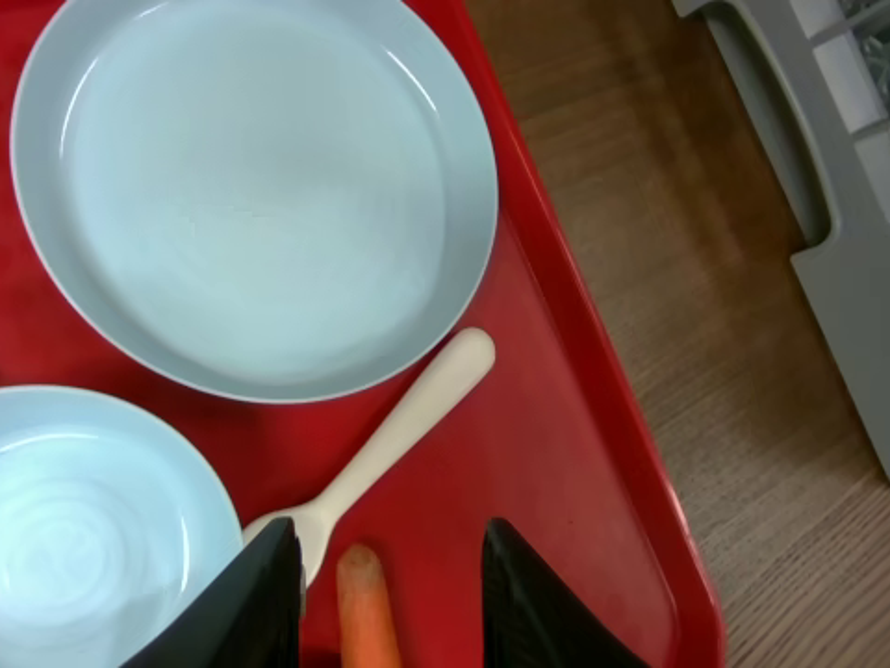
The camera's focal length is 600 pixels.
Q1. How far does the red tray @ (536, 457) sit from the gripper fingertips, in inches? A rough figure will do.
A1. 8 inches

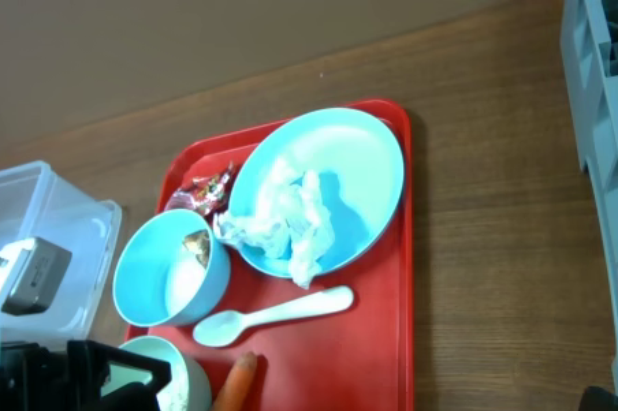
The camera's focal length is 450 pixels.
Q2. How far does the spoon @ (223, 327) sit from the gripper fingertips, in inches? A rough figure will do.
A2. 14 inches

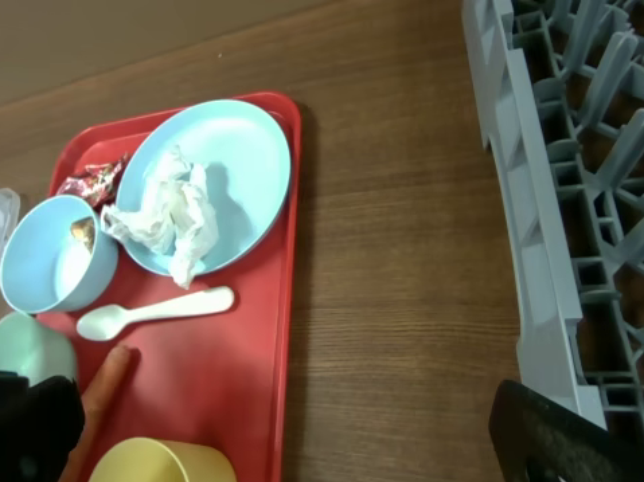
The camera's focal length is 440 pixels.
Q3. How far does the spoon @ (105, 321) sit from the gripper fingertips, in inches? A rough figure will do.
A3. 14 inches

